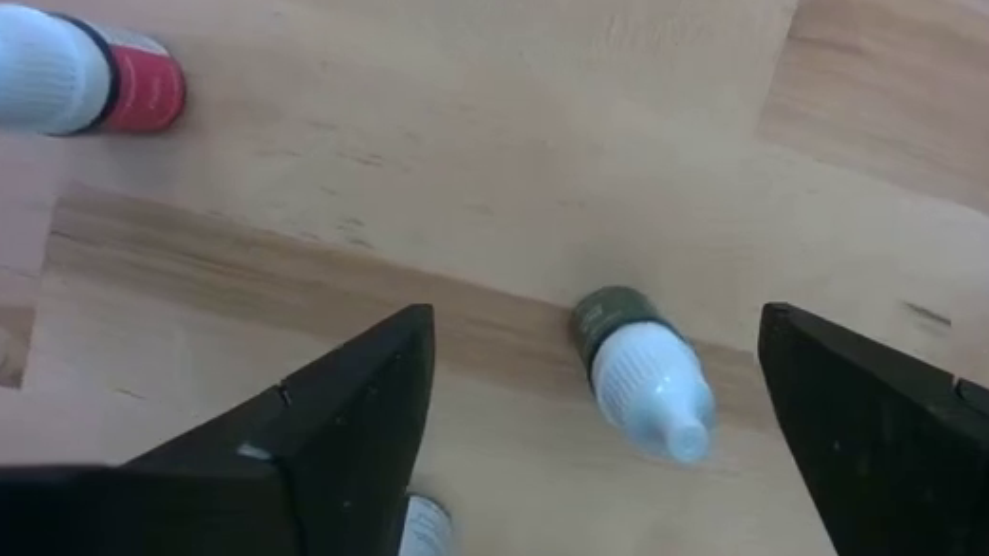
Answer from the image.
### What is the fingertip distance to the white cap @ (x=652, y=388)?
18mm away.

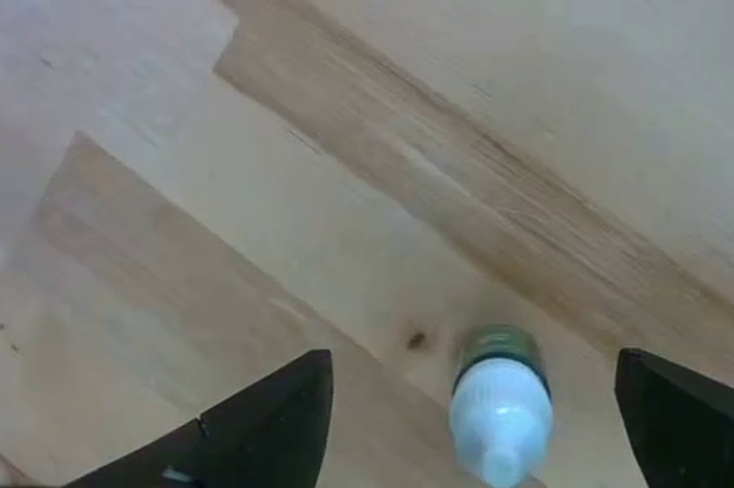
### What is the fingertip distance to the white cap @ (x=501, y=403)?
25mm away.

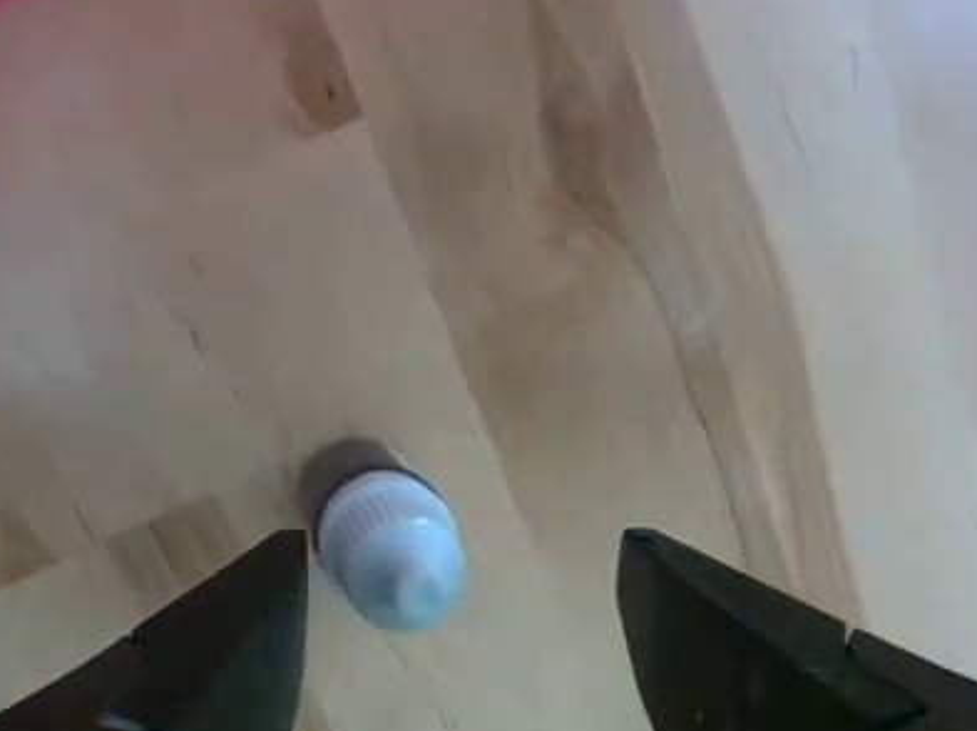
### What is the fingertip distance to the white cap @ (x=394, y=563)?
12mm away.

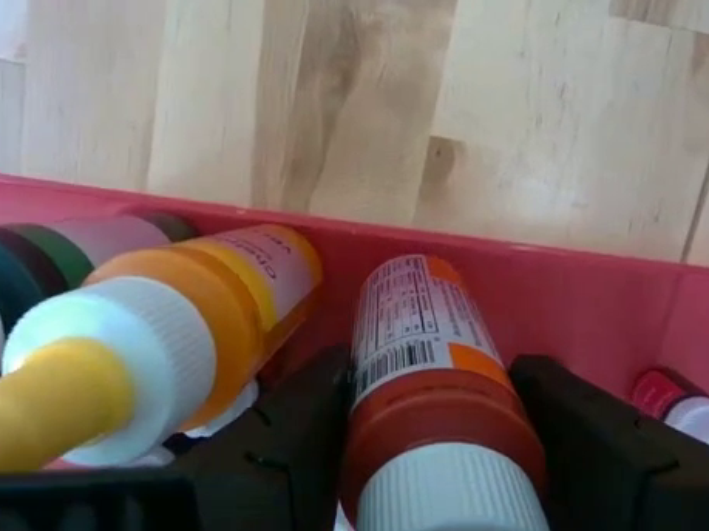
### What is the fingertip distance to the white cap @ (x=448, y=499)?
48mm away.

